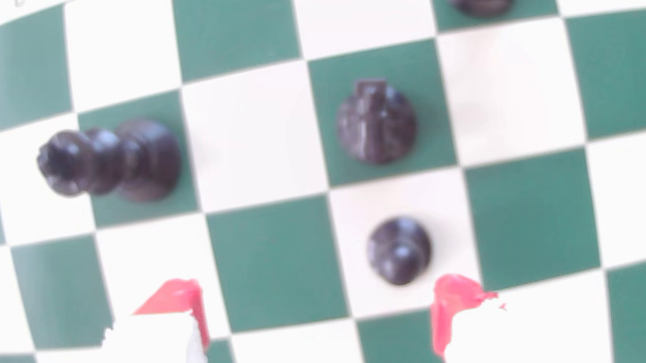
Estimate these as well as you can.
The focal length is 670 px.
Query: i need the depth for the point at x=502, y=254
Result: 181 millimeters.
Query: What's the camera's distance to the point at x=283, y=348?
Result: 189 millimeters.
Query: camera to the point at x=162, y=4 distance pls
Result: 188 millimeters.
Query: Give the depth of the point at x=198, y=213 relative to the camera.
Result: 190 millimeters.
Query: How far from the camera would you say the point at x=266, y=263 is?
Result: 188 millimeters.
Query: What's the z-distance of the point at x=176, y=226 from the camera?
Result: 191 millimeters.
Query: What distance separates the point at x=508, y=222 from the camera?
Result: 180 millimeters.
